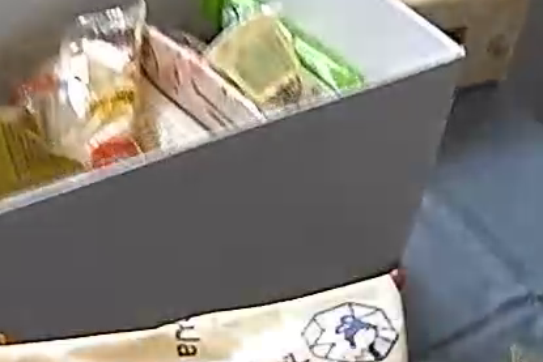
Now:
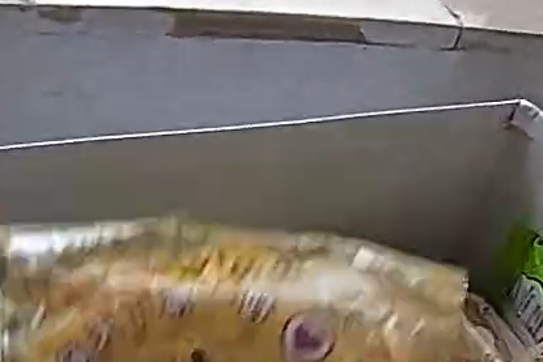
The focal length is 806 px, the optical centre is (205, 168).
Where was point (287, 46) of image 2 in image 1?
out of view
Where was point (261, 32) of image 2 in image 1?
out of view
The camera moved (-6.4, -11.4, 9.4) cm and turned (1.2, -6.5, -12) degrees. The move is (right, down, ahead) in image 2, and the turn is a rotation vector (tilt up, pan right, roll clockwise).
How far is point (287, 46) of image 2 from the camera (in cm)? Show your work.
Match in image 1: out of view, so can't triangulate
Estimated depth ~ 35.1 cm
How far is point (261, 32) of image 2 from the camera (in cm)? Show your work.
Match in image 1: out of view, so can't triangulate
Estimated depth ~ 34.5 cm
